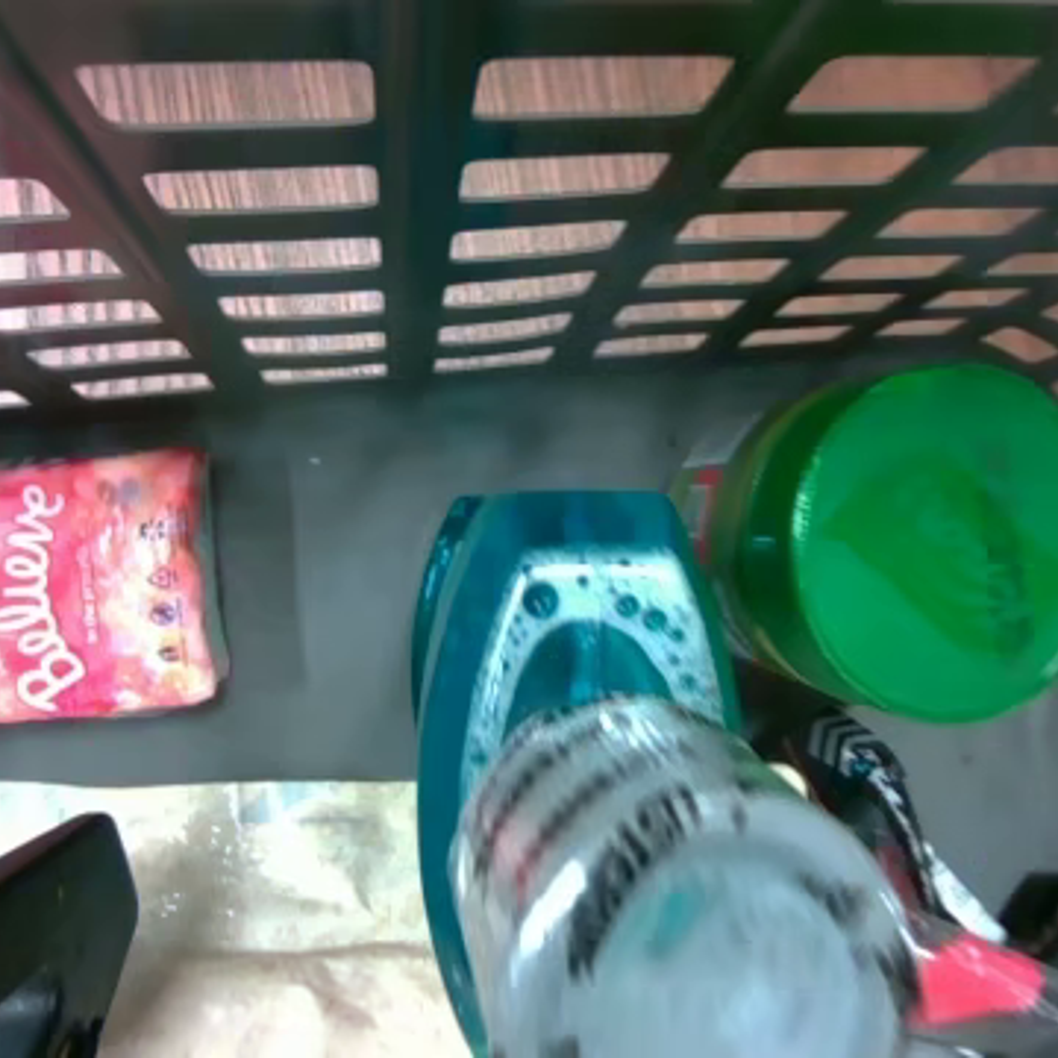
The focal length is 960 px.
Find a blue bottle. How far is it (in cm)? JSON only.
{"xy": [568, 618], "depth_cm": 10.3}
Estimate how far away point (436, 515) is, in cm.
23.3
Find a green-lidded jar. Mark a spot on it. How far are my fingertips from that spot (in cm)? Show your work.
Where the fingertips would meet: pixel (601, 869), depth: about 9.5 cm
Green-lidded jar: pixel (894, 512), depth: about 17.0 cm
Ahead = object depth - fingertip depth = 17.0 - 9.5 = 7.5 cm
Right of the fingertips: about 5.1 cm
Down from the fingertips: about -3.7 cm
Total distance = sqrt(ahead^2 + right^2 + down^2) = sqrt(7.5^2 + 5.1^2 + (-3.7)^2) = 9.8 cm
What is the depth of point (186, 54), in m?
0.08
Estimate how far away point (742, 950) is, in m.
0.07
